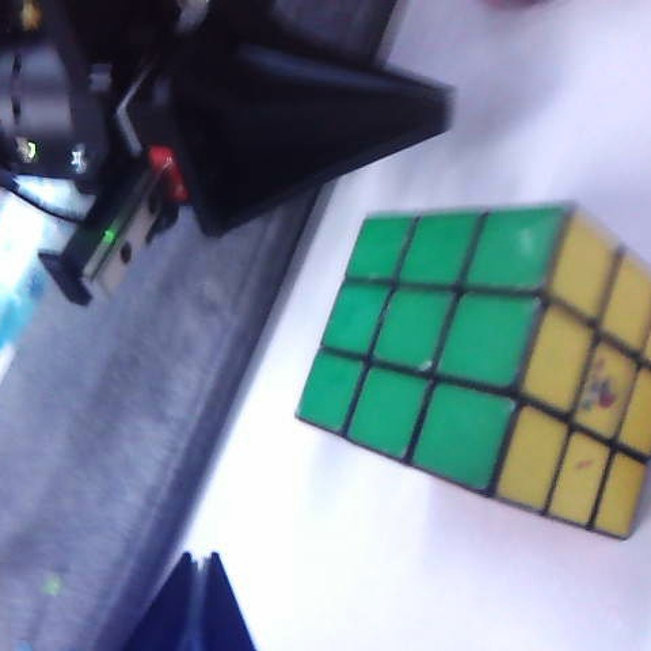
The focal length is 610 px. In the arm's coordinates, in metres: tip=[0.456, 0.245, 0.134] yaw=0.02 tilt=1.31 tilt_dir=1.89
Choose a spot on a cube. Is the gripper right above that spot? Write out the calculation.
Cube: pixel (501, 353)
Going straight down, the gripper lands at: (533, 646)
Error right in the picture ≈ 0.037 m (measured in the arm's xy plane; from this camera angle, the point appears left of the landing spot)
Error up in the picture ≈ 0.039 m
Picture right, in the arm's axes = (cos(yaw), sin(yaw)) = (cos(0.02), sin(0.02)) = (1.000, 0.020)
Picture up, in the arm's axes = (-sin(yaw), cos(yaw)) = (-0.020, 1.000)
Move = error right · picture right + error up · picture up = 0.037 · (1.000, 0.020) + 0.039 · (-0.020, 1.000) = (0.036, 0.040) m
Goal = tip + move = (0.456, 0.245) + (0.036, 0.040) = (0.492, 0.285) m
Length of the move = √(0.036² + 0.040²) = 0.054 m
Lined up (within 0.02 m)? 0.054 ≥ 0.02, so no
